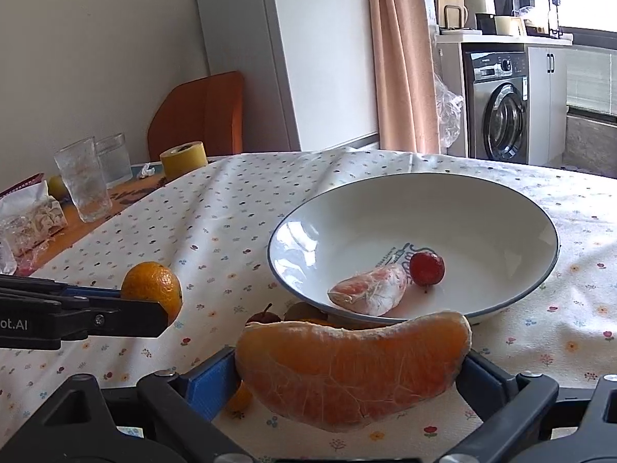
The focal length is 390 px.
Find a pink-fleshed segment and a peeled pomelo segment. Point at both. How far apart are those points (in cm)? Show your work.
Pink-fleshed segment: pixel (371, 290), depth ≈ 20.1 cm
Peeled pomelo segment: pixel (354, 373), depth ≈ 11.8 cm
Difference in the image plane ≈ 2.3 cm
Depth difference = 20.1 − 11.8 = 8.3 cm
Total distance = √(difference in the image plane² + depth difference²) = √(2.3² + 8.3²) = 8.6 cm
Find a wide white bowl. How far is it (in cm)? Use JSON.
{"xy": [517, 208], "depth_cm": 28.2}
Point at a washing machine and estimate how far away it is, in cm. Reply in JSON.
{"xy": [501, 113], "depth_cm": 167.3}
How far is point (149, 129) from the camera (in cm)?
124.4
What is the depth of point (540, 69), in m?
1.840
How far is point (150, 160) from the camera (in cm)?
127.3
